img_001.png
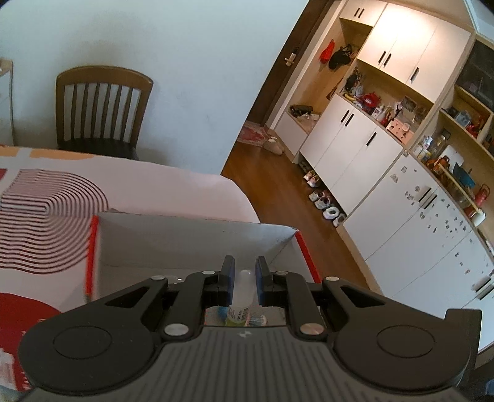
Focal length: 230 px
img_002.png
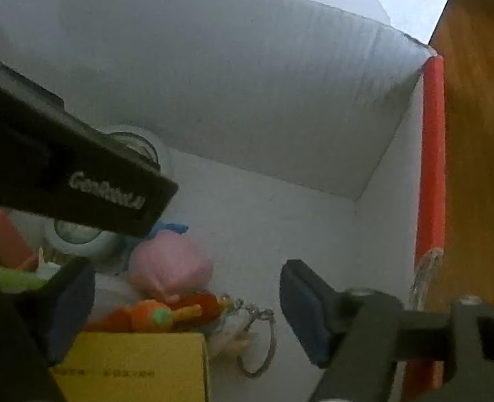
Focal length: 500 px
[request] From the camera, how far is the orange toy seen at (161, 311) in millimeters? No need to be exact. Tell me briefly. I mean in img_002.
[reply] It's roughly 174 mm from the lens.
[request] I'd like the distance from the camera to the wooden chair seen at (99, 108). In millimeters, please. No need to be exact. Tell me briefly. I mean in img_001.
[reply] Estimated at 855 mm.
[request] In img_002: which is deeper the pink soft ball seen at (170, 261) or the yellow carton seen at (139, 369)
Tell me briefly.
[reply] The pink soft ball is farther.
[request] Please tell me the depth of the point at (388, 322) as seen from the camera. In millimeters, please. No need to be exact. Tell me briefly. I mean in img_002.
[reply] It's 88 mm away.
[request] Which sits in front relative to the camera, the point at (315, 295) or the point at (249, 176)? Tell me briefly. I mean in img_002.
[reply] The point at (315, 295) sits closer.
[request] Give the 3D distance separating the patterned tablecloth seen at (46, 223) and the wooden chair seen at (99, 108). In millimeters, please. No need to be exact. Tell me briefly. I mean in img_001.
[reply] Just about 852 mm.
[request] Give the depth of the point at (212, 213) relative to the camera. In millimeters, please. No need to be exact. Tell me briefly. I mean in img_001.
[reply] Maybe 439 mm.
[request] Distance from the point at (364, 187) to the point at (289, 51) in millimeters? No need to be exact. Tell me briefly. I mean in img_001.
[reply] About 1896 mm, straight-line.
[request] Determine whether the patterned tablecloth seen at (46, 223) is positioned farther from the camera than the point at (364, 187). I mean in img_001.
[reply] No
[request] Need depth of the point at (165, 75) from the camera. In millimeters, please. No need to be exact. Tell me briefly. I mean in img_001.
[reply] Depth: 879 mm.
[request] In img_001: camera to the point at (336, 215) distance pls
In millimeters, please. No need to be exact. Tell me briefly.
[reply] Close to 2066 mm.
